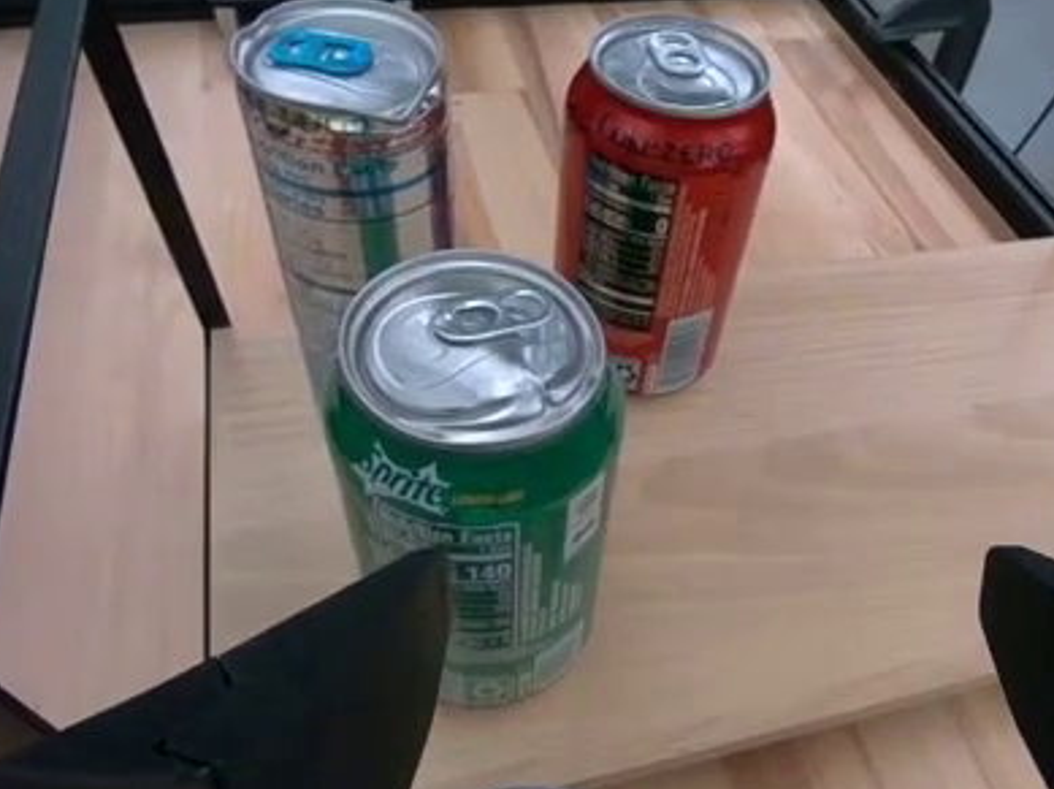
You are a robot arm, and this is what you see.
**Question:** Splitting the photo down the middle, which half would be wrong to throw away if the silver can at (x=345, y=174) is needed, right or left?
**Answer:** Left

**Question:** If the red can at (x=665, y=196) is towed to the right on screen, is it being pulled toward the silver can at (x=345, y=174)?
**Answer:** No

